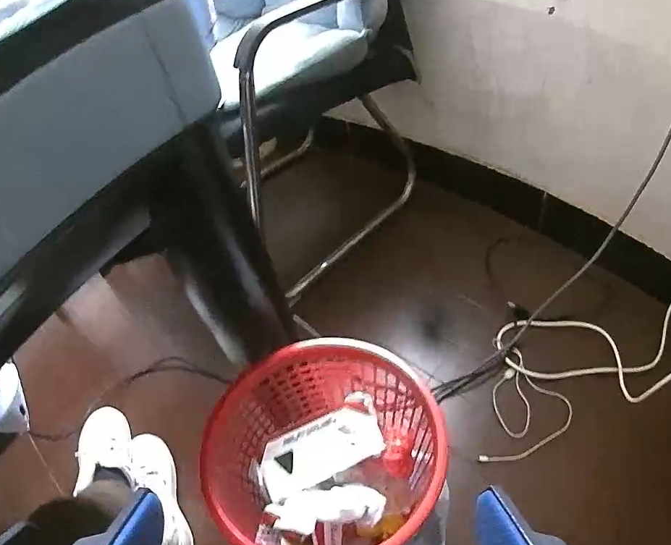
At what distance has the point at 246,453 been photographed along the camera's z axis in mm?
399

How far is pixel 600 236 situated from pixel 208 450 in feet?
3.12

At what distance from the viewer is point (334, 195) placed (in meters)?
1.23

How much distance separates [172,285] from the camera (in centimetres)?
109.4

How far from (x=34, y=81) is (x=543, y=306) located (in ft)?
3.11

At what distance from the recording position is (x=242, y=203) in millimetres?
328

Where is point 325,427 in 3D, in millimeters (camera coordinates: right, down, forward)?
(-9, 140, 389)

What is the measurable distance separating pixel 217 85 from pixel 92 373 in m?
0.93

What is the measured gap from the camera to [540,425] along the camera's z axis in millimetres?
720

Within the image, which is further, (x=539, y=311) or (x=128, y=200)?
(x=539, y=311)

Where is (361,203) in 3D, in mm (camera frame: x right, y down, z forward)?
(69, -188, 1192)

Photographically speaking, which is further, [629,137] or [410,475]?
[629,137]

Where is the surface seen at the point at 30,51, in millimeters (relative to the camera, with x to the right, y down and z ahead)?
(-137, -114, 154)

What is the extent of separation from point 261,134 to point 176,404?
1.841 ft

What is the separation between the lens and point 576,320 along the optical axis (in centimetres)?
85.3

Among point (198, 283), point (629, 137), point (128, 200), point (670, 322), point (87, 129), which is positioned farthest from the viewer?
point (670, 322)

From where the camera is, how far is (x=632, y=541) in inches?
21.20

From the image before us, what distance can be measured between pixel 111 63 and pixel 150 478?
70.7 centimetres

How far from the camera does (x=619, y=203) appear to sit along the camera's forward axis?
828 millimetres

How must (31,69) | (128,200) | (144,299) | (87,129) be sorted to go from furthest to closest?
(144,299) → (128,200) → (87,129) → (31,69)

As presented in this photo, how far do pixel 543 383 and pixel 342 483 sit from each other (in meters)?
0.56

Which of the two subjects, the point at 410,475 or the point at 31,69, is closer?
the point at 31,69

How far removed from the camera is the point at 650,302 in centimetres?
85.5
